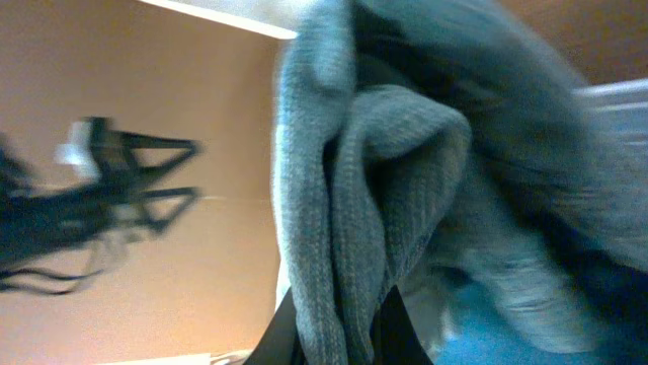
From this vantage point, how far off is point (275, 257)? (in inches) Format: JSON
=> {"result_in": 34.7}
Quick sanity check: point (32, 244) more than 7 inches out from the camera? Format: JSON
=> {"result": true}
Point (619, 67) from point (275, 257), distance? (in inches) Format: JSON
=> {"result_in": 31.1}
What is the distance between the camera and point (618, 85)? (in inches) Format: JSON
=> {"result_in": 8.3}
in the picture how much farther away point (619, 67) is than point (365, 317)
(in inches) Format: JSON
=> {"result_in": 5.9}
